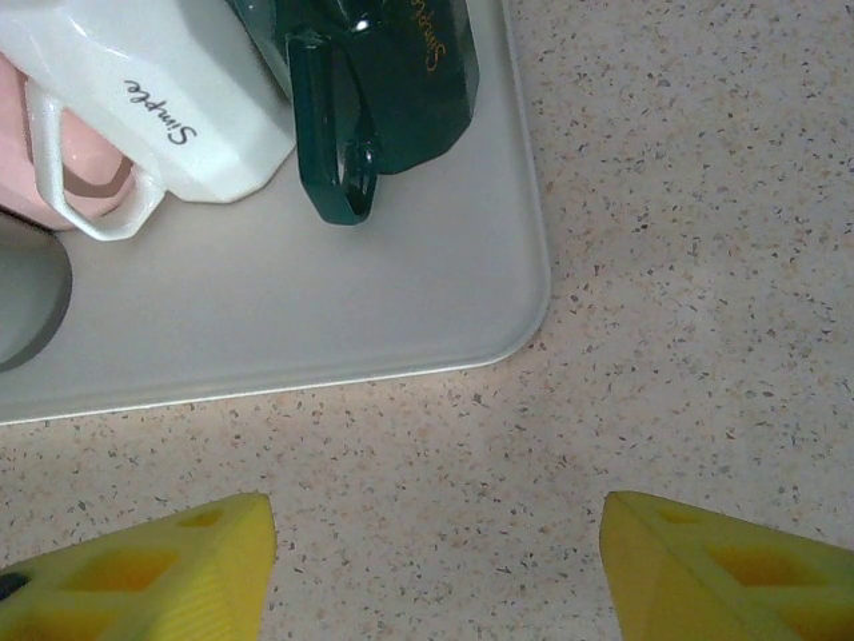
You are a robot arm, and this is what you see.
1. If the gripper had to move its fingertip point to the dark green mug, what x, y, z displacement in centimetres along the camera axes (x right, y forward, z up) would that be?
(-1.9, 8.9, 12.2)
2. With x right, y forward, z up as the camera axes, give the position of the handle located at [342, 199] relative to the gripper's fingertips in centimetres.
(-3.4, 10.4, 8.2)
